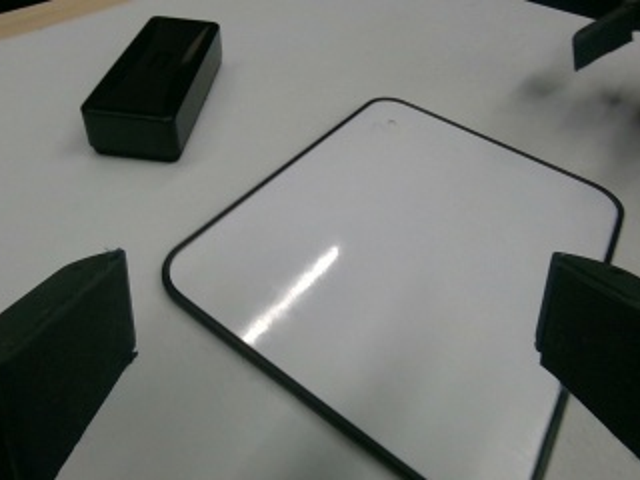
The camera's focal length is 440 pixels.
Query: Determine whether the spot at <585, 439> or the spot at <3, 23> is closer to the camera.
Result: spot at <585, 439>
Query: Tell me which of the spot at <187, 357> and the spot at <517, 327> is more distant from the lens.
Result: spot at <517, 327>
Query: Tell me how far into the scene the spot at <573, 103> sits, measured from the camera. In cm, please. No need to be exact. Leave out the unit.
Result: 34
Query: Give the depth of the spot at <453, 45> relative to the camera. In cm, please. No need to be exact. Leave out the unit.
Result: 38
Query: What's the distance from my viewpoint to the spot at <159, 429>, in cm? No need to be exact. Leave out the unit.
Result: 14
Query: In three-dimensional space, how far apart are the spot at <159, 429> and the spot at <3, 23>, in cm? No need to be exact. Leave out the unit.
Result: 36
